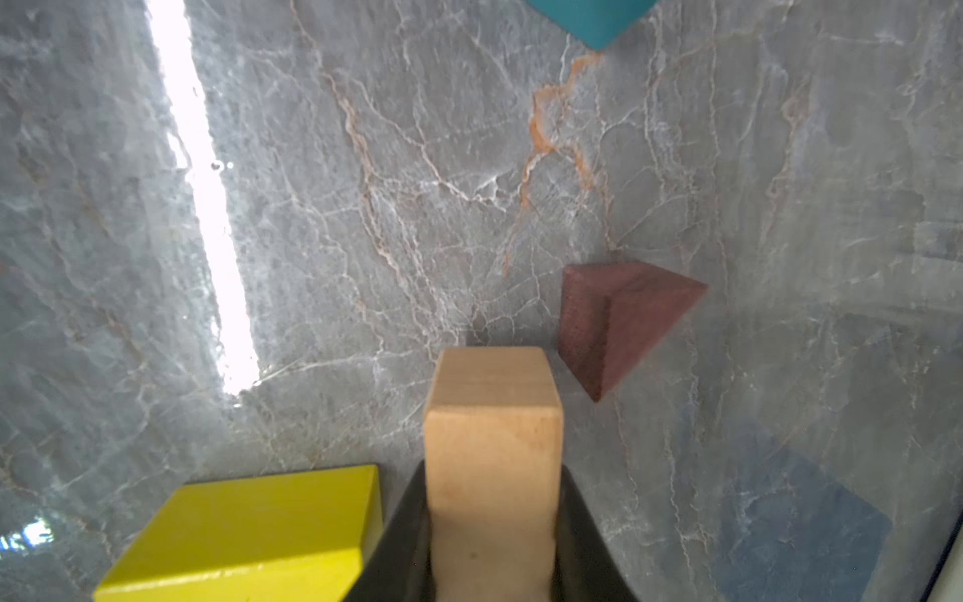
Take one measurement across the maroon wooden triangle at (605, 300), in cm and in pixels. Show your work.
Actual span: about 3.2 cm
Edges: (569, 265), (653, 346)
Span in the image = sqrt((653 - 569)^2 + (346 - 265)^2) = 117 px
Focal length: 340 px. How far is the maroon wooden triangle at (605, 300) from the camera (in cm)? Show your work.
Depth = focal length * actual span / span in the image = 340 * 3.2 / 117 = 9.3 cm
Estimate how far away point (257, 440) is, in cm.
10.6
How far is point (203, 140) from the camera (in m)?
0.084
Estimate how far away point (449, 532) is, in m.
0.071
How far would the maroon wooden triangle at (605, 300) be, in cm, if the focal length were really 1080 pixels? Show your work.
Depth = focal length * actual span / span in the image = 1080 * 3.2 / 117 = 29.5 cm
